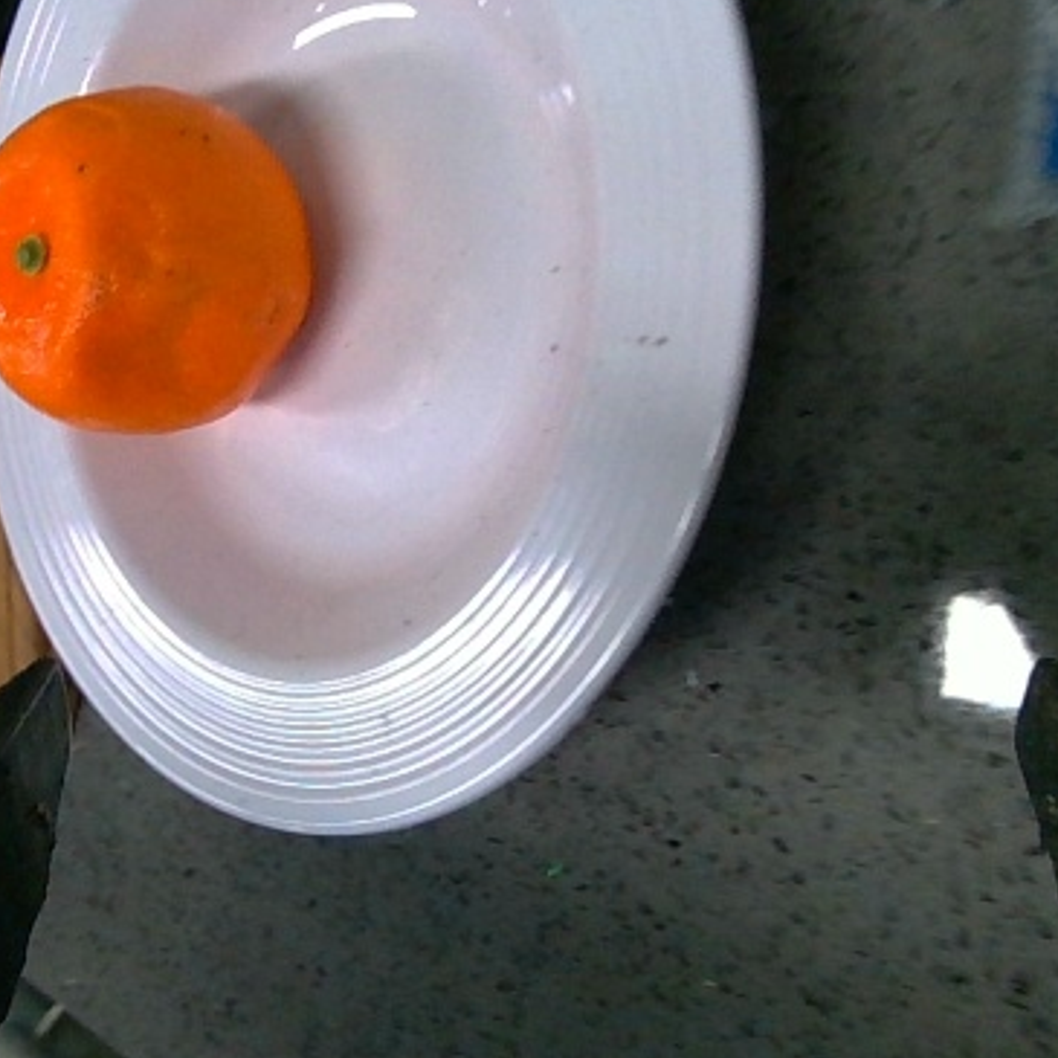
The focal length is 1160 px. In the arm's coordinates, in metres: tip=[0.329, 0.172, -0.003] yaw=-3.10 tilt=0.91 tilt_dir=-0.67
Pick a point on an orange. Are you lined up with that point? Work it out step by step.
Orange: at (137, 242)
Going straight down, the gripper lands at: (951, 591)
Error right in the image ≈ -0.132 m
Error up in the image ≈ 0.060 m
Image right, in the arm's axes = (cos(yaw), sin(yaw)) = (cos(-3.10), sin(-3.10)) = (-0.999, -0.042)
Image up, in the arm's axes = (-sin(yaw), cos(yaw)) = (0.042, -0.999)
Move = error right × image right + error up × image up = -0.132 × (-0.999, -0.042) + 0.060 × (0.042, -0.999) = (0.134, -0.054) m
Target = tip + move = (0.329, 0.172) + (0.134, -0.054) = (0.463, 0.118) m
Length of the move = √(0.134² + (-0.054)²) = 0.144 m
Lined up (within 0.02 m)? 0.144 ≥ 0.02, so no
